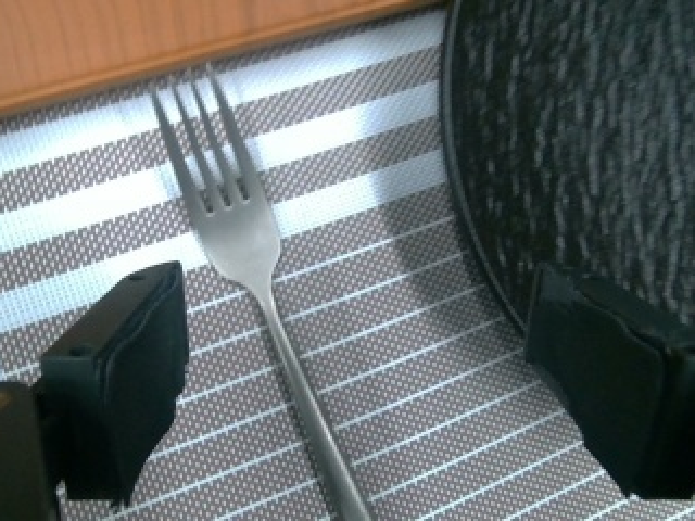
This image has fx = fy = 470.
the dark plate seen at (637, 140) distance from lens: 16.6 cm
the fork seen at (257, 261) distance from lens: 14.7 cm
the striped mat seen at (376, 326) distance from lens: 15.6 cm
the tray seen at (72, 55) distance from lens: 13.7 cm
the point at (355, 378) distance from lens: 15.4 cm
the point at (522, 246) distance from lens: 14.6 cm
